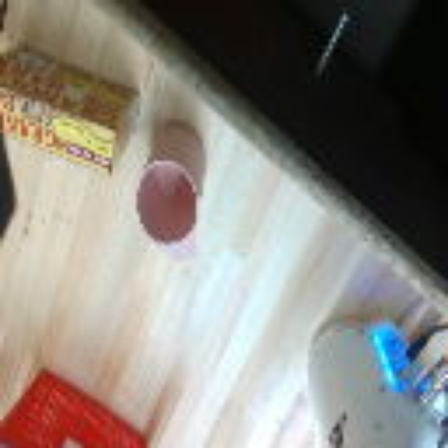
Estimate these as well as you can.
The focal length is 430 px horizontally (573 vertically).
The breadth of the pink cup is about 7.2 centimetres.
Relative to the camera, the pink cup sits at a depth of 59.0 centimetres.
